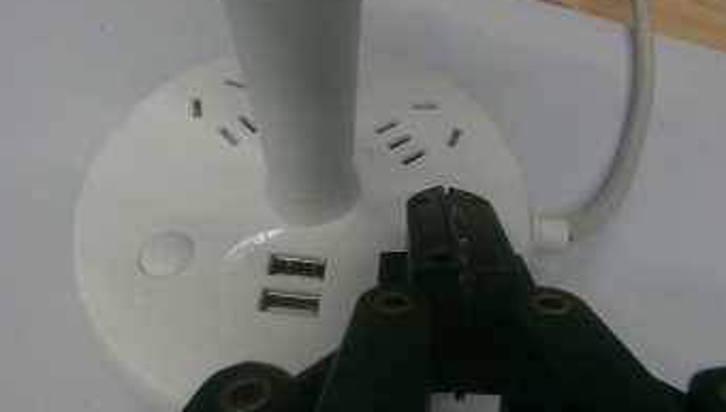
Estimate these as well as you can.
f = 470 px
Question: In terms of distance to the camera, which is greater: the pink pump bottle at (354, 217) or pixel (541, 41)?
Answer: no pink pump bottle visible

Question: Could you check if pixel (472, 293) is closer to the camera than 4.4 cm? True or false?
Answer: false

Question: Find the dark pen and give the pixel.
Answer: dark pen not found

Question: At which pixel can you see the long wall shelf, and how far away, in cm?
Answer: long wall shelf not visible

Question: Between pixel (677, 7) and the tapering white stem at (295, 69), which is at greater depth?
Answer: pixel (677, 7)

